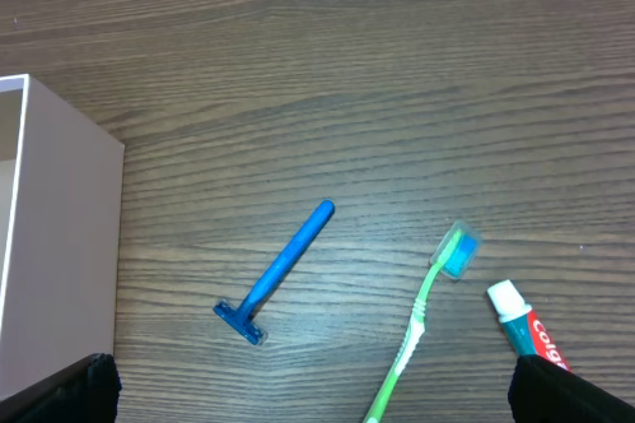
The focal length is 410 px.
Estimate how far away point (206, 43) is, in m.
0.362
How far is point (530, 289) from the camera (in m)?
0.279
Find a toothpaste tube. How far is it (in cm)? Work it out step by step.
Location: (524, 330)
Opposite edges: (511, 340), (540, 322)
Apparent size = sqrt((540 - 511)^2 + (340 - 322)^2) = 34 px
Real size ≈ 2.1 cm
Distance = focal length * real size / apparent size = 410 * 2.1 / 34 = 25.3 cm
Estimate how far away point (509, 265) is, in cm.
28.4
